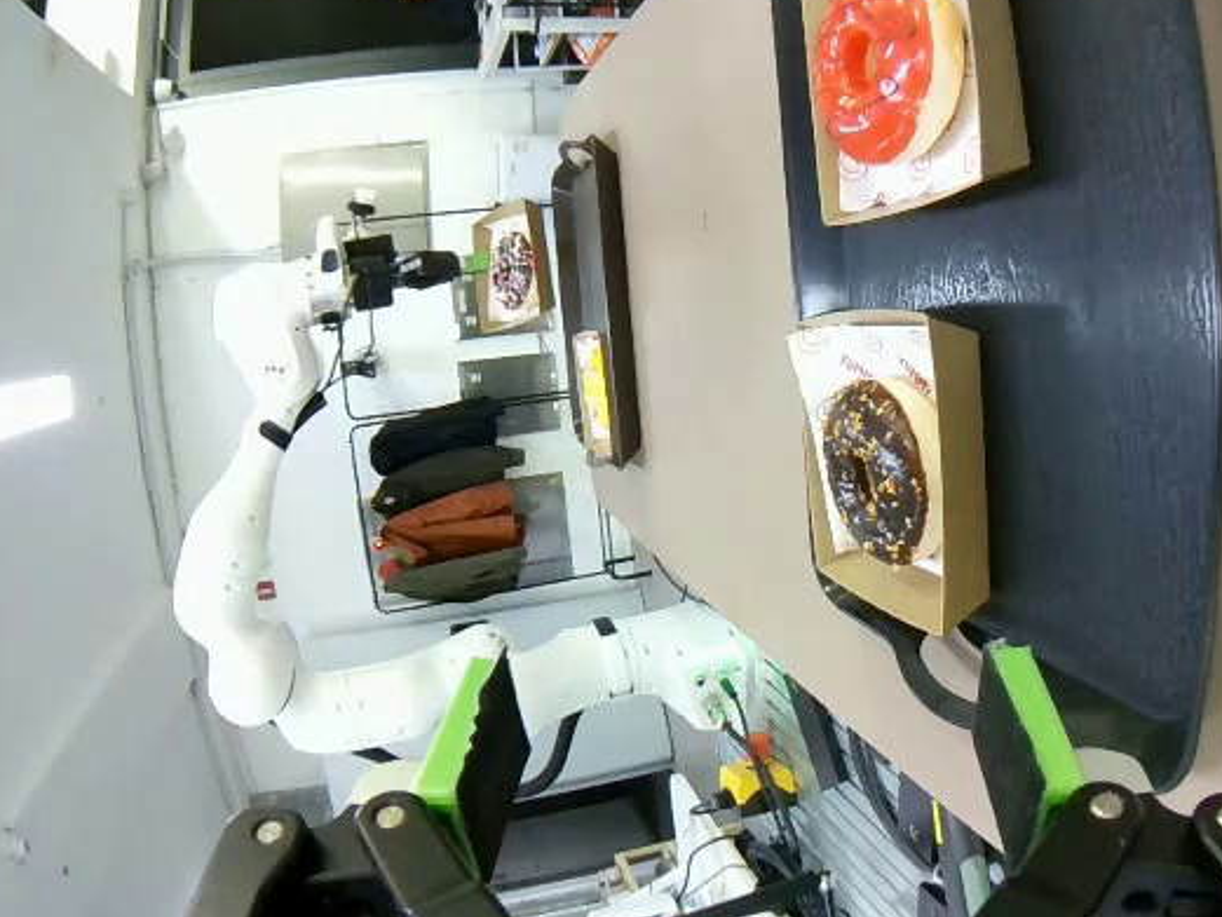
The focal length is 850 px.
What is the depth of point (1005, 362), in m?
0.355
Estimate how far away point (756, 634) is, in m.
0.703
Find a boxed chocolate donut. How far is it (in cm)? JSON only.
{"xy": [892, 385], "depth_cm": 39.5}
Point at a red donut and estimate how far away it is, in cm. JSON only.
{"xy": [885, 69], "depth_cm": 34.0}
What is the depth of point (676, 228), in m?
0.750
